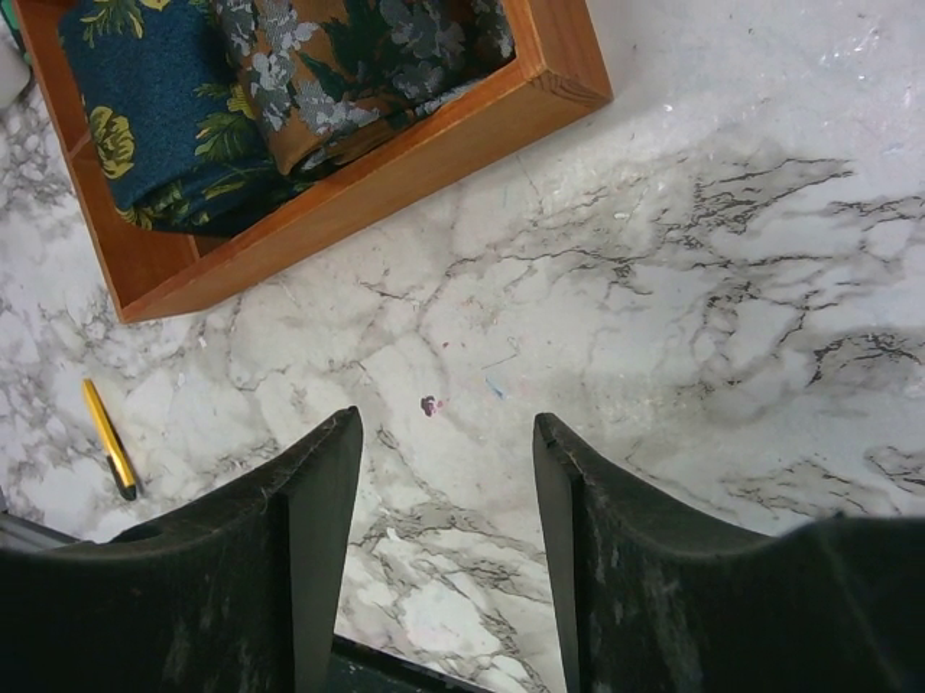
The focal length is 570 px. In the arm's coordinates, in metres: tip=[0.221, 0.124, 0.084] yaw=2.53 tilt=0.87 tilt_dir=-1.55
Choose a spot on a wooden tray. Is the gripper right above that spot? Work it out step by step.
Wooden tray: at (377, 179)
Going straight down, the gripper lands at: (566, 369)
Offset right in the picture: about -0.047 m
Offset up in the picture: about 0.066 m
Picture right, in the arm's axes = (cos(yaw), sin(yaw)) = (cos(2.53), sin(2.53)) = (-0.819, 0.574)
Picture up, in the arm's axes = (-sin(yaw), cos(yaw)) = (-0.574, -0.819)
Move = offset right * picture right + offset up * picture up = -0.047 * (-0.819, 0.574) + 0.066 * (-0.574, -0.819) = (0.001, -0.081) m
Goal = tip + move = (0.221, 0.124) + (0.001, -0.081) = (0.222, 0.043) m
Distance to move = sqrt(0.001^2 + (-0.081)^2) = 0.081 m
Lined up (within 0.02 m)? 0.081 >= 0.02, so no
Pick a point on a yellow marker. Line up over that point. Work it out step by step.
Yellow marker: at (117, 458)
Going straight down, the gripper lands at: (566, 369)
Offset right in the picture: about -0.363 m
Offset up in the picture: about -0.111 m
Picture right, in the arm's axes = (cos(yaw), sin(yaw)) = (cos(2.53), sin(2.53)) = (-0.819, 0.574)
Picture up, in the arm's axes = (-sin(yaw), cos(yaw)) = (-0.574, -0.819)
Move = offset right * picture right + offset up * picture up = -0.363 * (-0.819, 0.574) + (-0.111) * (-0.574, -0.819) = (0.361, -0.117) m
Goal = tip + move = (0.221, 0.124) + (0.361, -0.117) = (0.582, 0.007) m
Distance to move = sqrt(0.361^2 + (-0.117)^2) = 0.379 m
Lined up before the move (within 0.02 m)? 0.379 >= 0.02, so no
